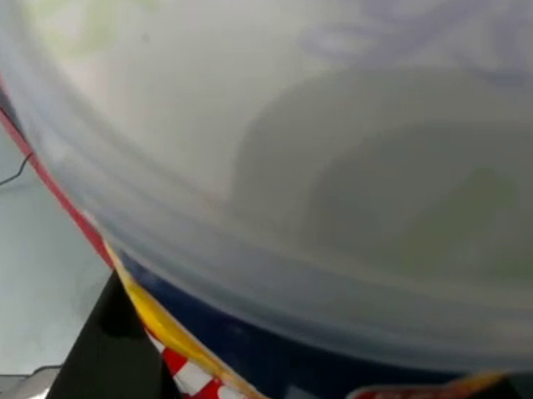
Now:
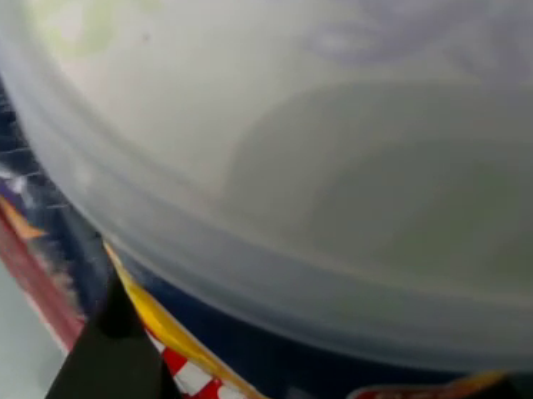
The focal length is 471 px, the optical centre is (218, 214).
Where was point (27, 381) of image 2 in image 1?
[68, 311]
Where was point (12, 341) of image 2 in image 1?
[51, 273]
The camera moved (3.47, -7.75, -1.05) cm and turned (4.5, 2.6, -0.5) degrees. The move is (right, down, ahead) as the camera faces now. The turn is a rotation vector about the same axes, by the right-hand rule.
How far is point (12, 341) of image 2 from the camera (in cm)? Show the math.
Same point in image 1: (51, 273)
Lens distortion: small
Corrected for the turn = (51, 273) rotated by (-4.5, -2.6, 0.5) degrees = (23, 311)
Shift in y = 311 - 341 = -30 px
Pixels from centre = 311 - 214 = 97 px
Depth = (focal length · move down - pixels from centre · move ahead) / shift = (471 · (-7.75) - 97 · (-1.05)) / (-30) = (-3650.25 - (-101.85)) / (-30) = -3548.4 / (-30) = 118.3 cm
